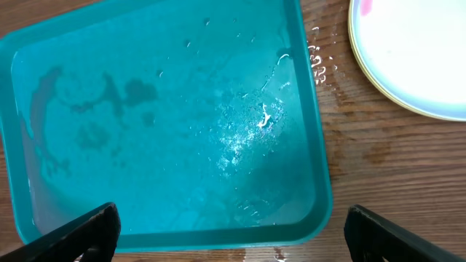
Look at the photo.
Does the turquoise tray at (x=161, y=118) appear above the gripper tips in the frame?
Yes.
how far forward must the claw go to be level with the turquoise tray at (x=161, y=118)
Around 0.191 metres to go.
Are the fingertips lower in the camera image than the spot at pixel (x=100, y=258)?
No.
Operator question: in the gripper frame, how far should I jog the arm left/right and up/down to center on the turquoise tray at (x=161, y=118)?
Shift 0.085 metres left and 0.034 metres down.
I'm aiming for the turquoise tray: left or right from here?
I'd say left.
